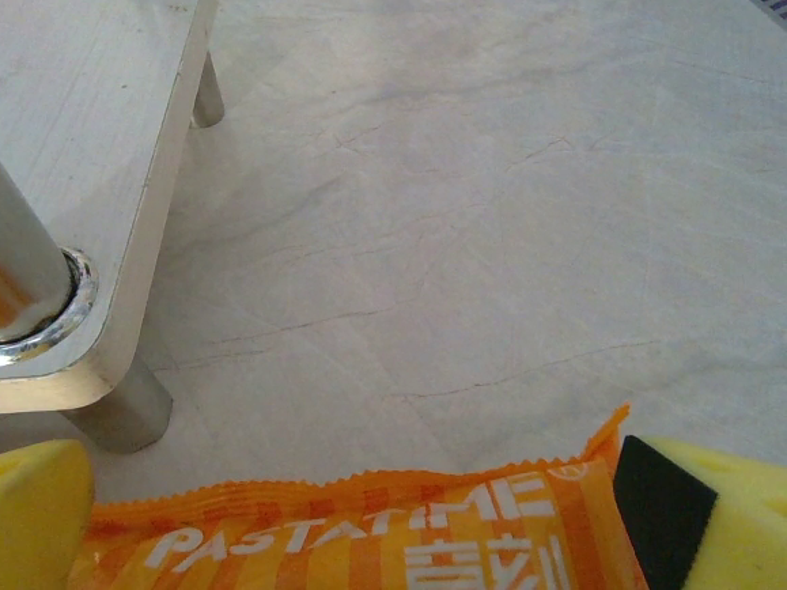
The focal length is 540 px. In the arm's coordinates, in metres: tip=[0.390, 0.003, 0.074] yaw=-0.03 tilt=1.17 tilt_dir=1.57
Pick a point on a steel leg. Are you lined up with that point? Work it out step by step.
Steel leg: at (127, 420)
Where the gripper would land if lowered straight down: (360, 505)
Gap right in the picture ~ -0.065 m
Gap up in the picture ~ 0.030 m
Picture right, in the arm's axes = (cos(yaw), sin(yaw)) = (cos(-0.03), sin(-0.03)) = (1.000, -0.030)
Picture up, in the arm's axes = (-sin(yaw), cos(yaw)) = (0.030, 1.000)
Move = gap right * picture right + gap up * picture up = -0.065 * (1.000, -0.030) + 0.030 * (0.030, 1.000) = (-0.064, 0.032) m
Goal = tip + move = (0.390, 0.003) + (-0.064, 0.032) = (0.326, 0.035) m
Distance to move = sqrt((-0.064)**2 + 0.032**2) = 0.072 m
Lined up (within 0.02 m)? 0.072 >= 0.02, so no
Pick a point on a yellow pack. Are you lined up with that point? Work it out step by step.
Yellow pack: at (549, 511)
Where the gripper would land if lowered straight down: (360, 505)
Gap right in the picture ~ 0.036 m
Gap up in the picture ~ -0.004 m
Picture right, in the arm's axes = (cos(yaw), sin(yaw)) = (cos(-0.03), sin(-0.03)) = (1.000, -0.030)
Picture up, in the arm's axes = (-sin(yaw), cos(yaw)) = (0.030, 1.000)
Move = gap right * picture right + gap up * picture up = 0.036 * (1.000, -0.030) + (-0.004) * (0.030, 1.000) = (0.036, -0.005) m
Goal = tip + move = (0.390, 0.003) + (0.036, -0.005) = (0.426, -0.002) m
Distance to move = sqrt(0.036**2 + (-0.005)**2) = 0.036 m
Lined up (within 0.02 m)? 0.036 >= 0.02, so no
